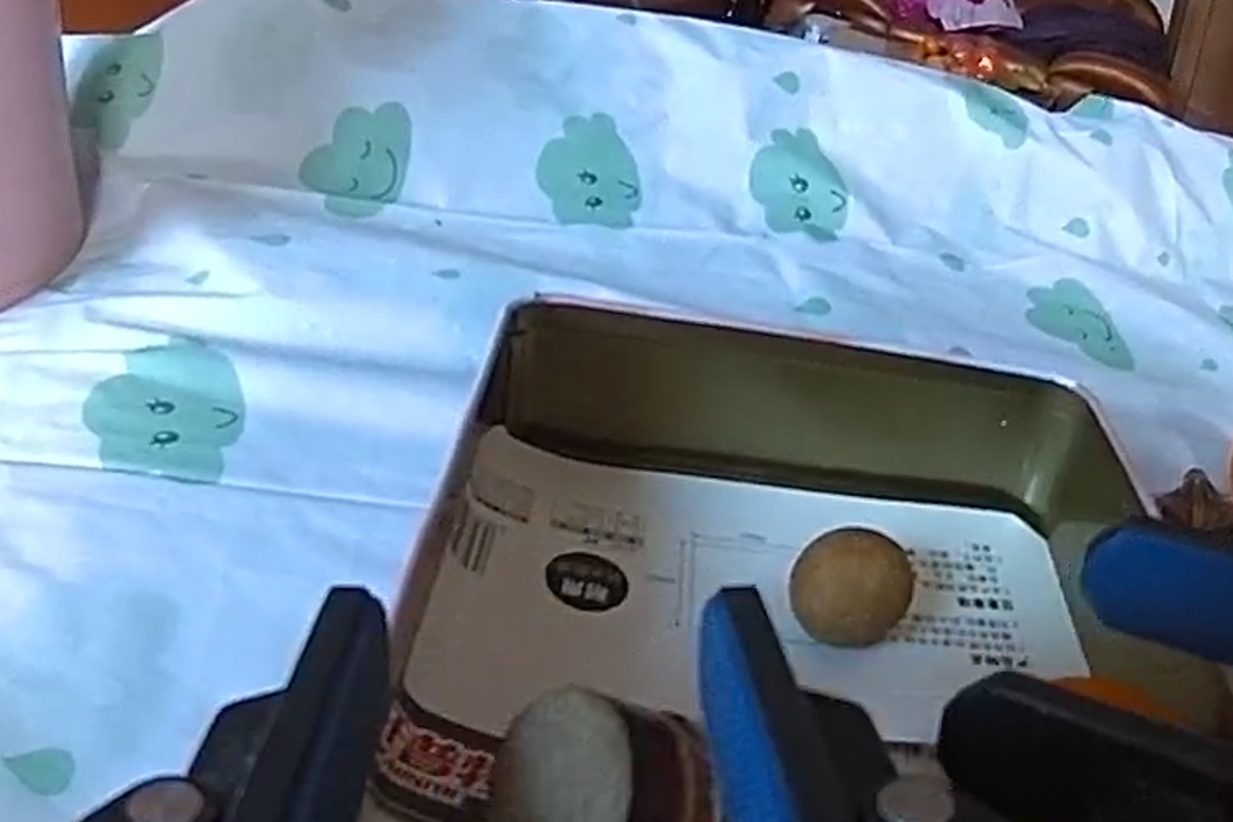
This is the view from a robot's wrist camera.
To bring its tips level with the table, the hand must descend 5.5 centimetres.
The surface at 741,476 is 0.0 centimetres above the table.
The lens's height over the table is 15.2 centimetres.
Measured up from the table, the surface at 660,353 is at 3.2 centimetres.
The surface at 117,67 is 4.0 centimetres above the table.
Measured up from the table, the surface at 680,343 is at 3.5 centimetres.
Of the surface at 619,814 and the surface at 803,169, the surface at 803,169 is lower.
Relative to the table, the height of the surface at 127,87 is 3.3 centimetres.
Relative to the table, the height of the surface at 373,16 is 5.8 centimetres.
